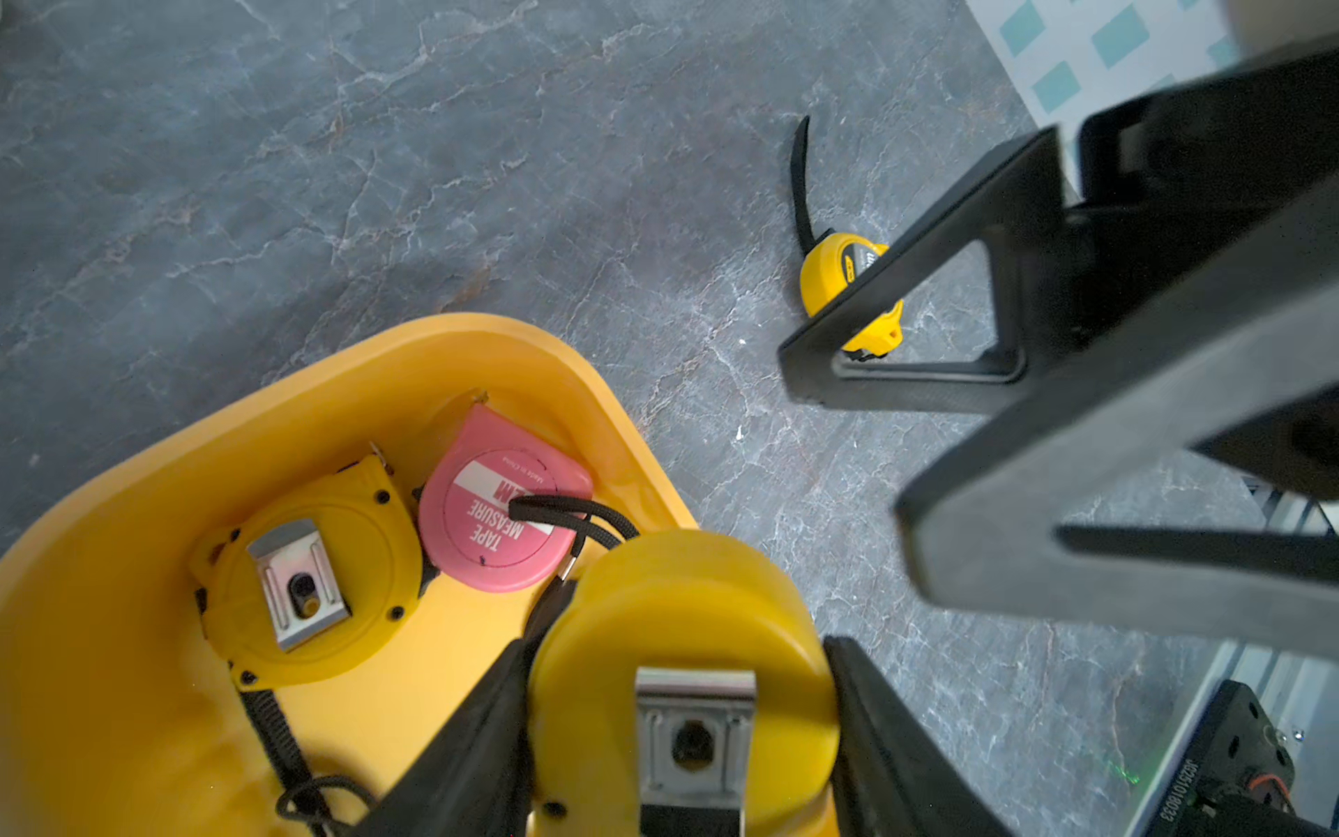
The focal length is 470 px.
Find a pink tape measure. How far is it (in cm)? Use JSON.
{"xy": [499, 553], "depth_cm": 17.5}
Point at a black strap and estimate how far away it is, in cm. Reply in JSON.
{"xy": [802, 132], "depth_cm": 29.4}
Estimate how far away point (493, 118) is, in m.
0.23
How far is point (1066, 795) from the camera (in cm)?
26.8
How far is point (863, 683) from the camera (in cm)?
7.4
